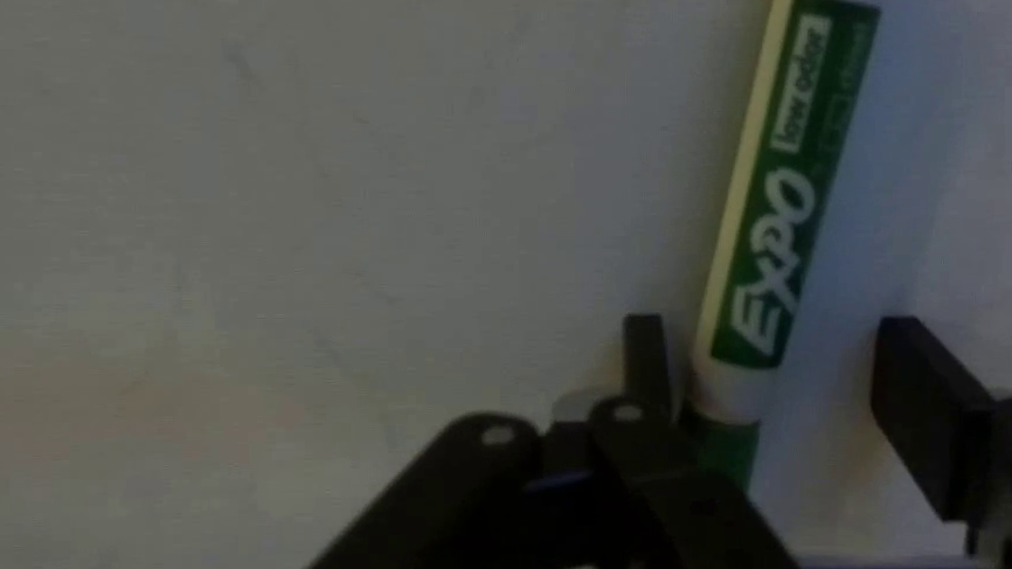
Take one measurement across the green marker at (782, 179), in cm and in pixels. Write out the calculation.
Physical size ≈ 1.8 cm
Edges: (734, 168), (829, 191)
Size in pixels = sqrt((829 - 734)^2 + (191 - 168)^2) = 98 px
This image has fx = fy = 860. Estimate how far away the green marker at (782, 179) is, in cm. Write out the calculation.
Depth = focal length * physical size / size in pixels = 860 * 1.8 / 98 = 15.8 cm
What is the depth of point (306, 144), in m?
0.16
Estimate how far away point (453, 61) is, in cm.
15.7
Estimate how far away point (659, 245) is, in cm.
16.7
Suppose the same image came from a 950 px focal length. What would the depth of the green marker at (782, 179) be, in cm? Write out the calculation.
Depth = focal length * physical size / size in pixels = 950 * 1.8 / 98 = 17.4 cm
